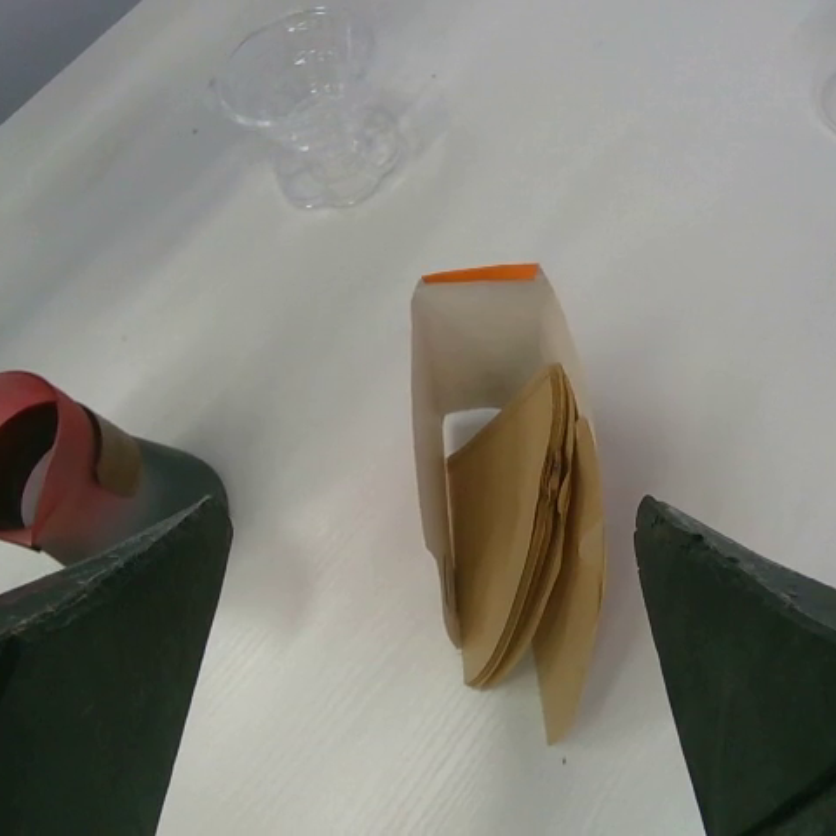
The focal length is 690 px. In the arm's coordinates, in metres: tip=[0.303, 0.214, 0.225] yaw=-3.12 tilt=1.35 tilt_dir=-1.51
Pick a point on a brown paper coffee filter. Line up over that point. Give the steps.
Brown paper coffee filter: pixel (563, 640)
Going straight down, the gripper lands at: (512, 644)
Error right in the image ~ 0.022 m
Error up in the image ~ 0.001 m
Image right, in the arm's axes = (cos(yaw), sin(yaw)) = (cos(-3.12), sin(-3.12)) = (-1.000, -0.022)
Image up, in the arm's axes = (-sin(yaw), cos(yaw)) = (0.022, -1.000)
Move = error right * image right + error up * image up = 0.022 * (-1.000, -0.022) + 0.001 * (0.022, -1.000) = (-0.022, -0.001) m
New position = tip + move = (0.303, 0.214) + (-0.022, -0.001) = (0.281, 0.213) m
Length of the move = sqrt((-0.022)**2 + (-0.001)**2) = 0.022 m
Already lined up (within 0.02 m)? 0.022 >= 0.02, so no
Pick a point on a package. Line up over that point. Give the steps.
Package: pixel (512, 505)
Going straight down, the gripper lands at: (512, 644)
Error right in the image ~ 0.005 m
Error up in the image ~ 0.054 m
Image right, in the arm's axes = (cos(yaw), sin(yaw)) = (cos(-3.12), sin(-3.12)) = (-1.000, -0.022)
Image up, in the arm's axes = (-sin(yaw), cos(yaw)) = (0.022, -1.000)
Move = error right * image right + error up * image up = 0.005 * (-1.000, -0.022) + 0.054 * (0.022, -1.000) = (-0.004, -0.054) m
New position = tip + move = (0.303, 0.214) + (-0.004, -0.054) = (0.299, 0.160) m
Length of the move = sqrt((-0.004)**2 + (-0.054)**2) = 0.054 m
Already lined up (within 0.02 m)? 0.054 >= 0.02, so no
